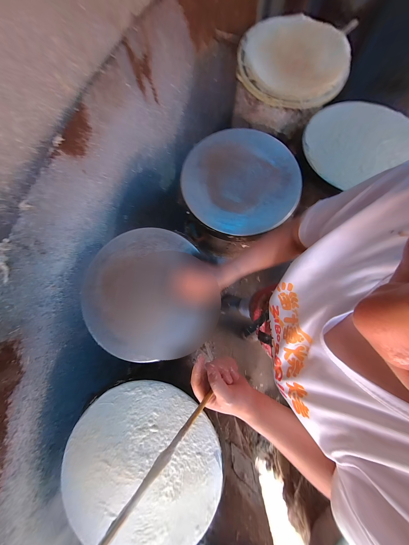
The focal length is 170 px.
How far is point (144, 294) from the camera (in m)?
0.476
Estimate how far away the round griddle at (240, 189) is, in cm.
54.9
